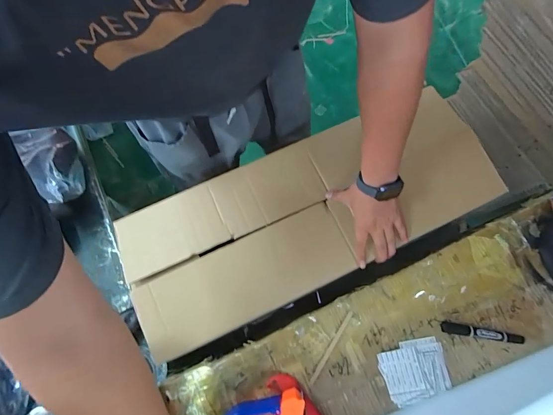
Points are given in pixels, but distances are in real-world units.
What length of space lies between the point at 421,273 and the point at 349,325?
17.4 centimetres

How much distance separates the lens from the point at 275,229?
0.679 m

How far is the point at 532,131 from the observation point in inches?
34.47

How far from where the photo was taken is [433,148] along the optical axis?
2.379 feet

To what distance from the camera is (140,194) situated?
1.535m

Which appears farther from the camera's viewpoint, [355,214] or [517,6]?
[517,6]

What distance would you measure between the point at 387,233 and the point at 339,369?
27.0 cm

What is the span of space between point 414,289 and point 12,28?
2.168 ft

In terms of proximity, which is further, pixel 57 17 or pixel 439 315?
pixel 439 315

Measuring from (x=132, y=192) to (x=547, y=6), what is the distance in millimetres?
1581

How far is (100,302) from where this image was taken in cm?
34.0

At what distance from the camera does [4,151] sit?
0.776 ft

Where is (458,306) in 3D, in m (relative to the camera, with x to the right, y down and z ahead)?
(0.348, 0.189, 0.608)

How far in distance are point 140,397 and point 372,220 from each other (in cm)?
46.0

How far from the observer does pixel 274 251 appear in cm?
66.4

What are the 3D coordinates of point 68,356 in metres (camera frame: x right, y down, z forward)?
(-0.192, 0.138, 0.295)

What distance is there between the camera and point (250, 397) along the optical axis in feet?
1.881

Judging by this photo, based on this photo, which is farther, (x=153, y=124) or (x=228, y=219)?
(x=228, y=219)

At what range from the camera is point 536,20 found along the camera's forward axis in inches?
28.00

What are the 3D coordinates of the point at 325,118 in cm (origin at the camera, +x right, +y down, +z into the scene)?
(24.5, -44.6, 158.9)

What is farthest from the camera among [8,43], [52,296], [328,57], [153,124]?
[328,57]

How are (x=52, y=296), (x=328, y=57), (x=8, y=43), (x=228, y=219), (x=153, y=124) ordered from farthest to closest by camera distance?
(x=328, y=57)
(x=228, y=219)
(x=153, y=124)
(x=52, y=296)
(x=8, y=43)

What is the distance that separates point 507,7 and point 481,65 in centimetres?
18.7
